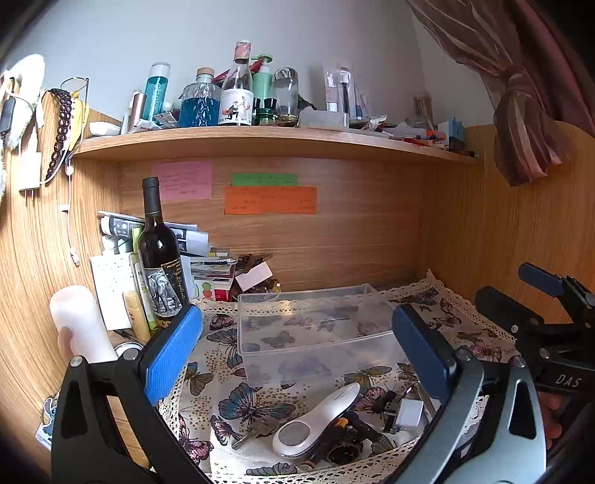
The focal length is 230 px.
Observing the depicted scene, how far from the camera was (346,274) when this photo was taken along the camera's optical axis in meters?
0.582

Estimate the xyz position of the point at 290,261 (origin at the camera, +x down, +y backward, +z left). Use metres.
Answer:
(0.049, -0.543, 0.018)

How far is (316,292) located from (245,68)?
409 millimetres

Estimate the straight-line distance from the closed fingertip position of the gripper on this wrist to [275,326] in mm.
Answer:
319

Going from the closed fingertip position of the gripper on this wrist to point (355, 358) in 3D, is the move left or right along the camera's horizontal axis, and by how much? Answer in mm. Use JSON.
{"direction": "right", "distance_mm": 83}

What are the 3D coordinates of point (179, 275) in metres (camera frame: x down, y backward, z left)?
(0.055, -0.327, 0.188)

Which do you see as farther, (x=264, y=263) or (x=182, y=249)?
(x=264, y=263)

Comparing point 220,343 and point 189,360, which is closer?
point 189,360

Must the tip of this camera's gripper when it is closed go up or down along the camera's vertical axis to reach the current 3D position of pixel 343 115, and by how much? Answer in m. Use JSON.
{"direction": "up", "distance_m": 0.192}

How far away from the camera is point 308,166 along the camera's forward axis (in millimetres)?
495

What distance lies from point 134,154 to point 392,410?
0.574m

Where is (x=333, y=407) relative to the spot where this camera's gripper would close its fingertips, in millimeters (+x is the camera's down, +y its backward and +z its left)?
(163, -85, -43)

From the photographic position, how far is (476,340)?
0.304 meters

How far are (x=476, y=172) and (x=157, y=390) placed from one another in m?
0.573

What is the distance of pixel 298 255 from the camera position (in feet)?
1.784

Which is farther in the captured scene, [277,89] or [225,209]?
[225,209]

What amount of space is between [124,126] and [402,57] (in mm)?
744

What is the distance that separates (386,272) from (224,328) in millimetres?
449

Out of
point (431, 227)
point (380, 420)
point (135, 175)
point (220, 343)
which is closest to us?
point (380, 420)

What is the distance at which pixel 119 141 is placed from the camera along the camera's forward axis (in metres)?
0.219

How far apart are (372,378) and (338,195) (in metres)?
0.395

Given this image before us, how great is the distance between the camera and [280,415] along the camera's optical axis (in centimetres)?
22.5

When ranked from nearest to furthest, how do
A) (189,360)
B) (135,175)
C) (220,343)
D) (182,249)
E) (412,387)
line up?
1. (412,387)
2. (189,360)
3. (220,343)
4. (182,249)
5. (135,175)

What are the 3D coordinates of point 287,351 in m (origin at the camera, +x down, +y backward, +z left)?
(0.135, -0.257, 0.013)

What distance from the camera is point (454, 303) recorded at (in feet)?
1.456

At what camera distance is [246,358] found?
9.89 inches

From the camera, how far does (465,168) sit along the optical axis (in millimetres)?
397
